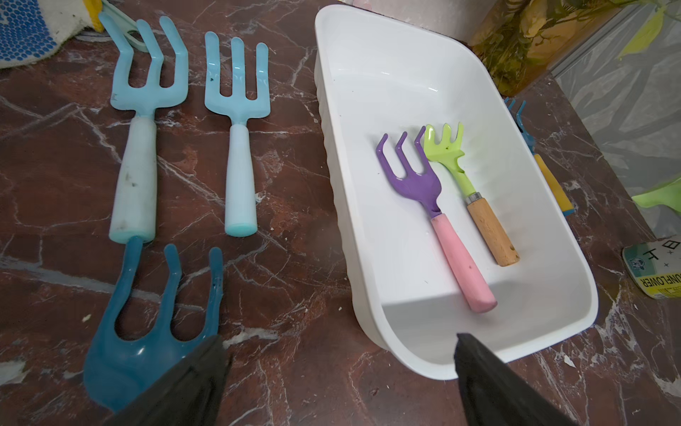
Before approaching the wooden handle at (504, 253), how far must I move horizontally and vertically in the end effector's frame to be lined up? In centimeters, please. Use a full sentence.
In gripper coordinates, pointing the fingers straight at the wooden handle at (504, 253) calls for a shift of 19.3 centimetres right and 7.8 centimetres down.
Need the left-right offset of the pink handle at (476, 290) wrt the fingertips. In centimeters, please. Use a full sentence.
Laterally, the pink handle at (476, 290) lies away from the gripper tips by 13.9 centimetres right.
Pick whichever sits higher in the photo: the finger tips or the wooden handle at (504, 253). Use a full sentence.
The wooden handle at (504, 253) is higher in the photo.
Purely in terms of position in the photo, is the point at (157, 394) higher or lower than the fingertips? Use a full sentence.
In the photo, the point at (157, 394) appears lower than the fingertips.
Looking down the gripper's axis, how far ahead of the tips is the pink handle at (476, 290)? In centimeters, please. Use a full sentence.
The along-axis distance from the fingertips to the pink handle at (476, 290) works out to 11.9 centimetres.
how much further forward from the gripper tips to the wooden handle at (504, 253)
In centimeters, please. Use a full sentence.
Projected onto the approach axis, the distance from the fingertips to the wooden handle at (504, 253) comes to 16.4 centimetres.
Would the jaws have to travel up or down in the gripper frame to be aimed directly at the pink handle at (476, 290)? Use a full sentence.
To aim directly at the pink handle at (476, 290), the end effector must shift, in its own frame, down.
